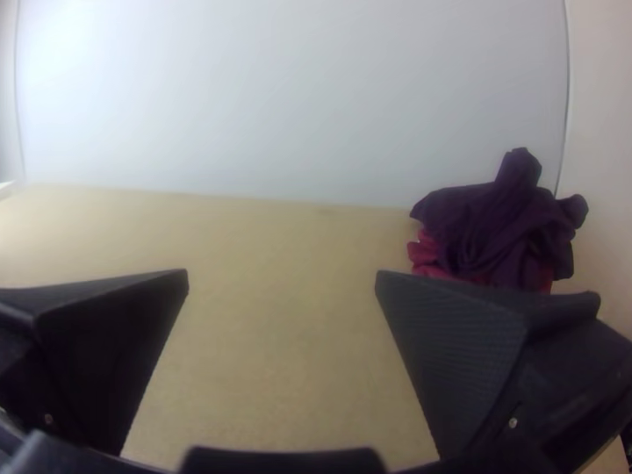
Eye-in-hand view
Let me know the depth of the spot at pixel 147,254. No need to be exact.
Depth: 37 cm.
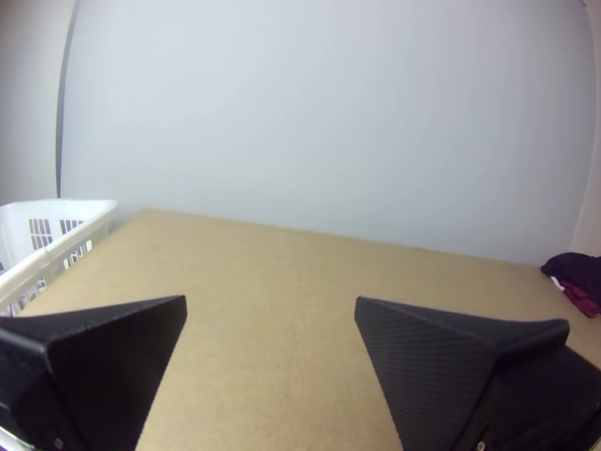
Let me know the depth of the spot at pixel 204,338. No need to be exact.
Depth: 24 cm.
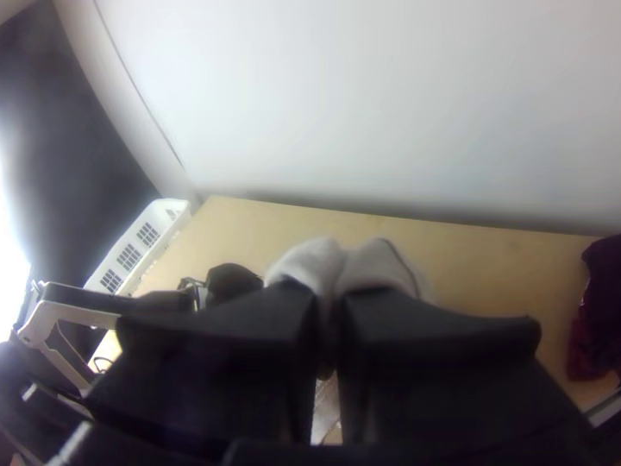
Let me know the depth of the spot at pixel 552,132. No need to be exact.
Depth: 39 cm.
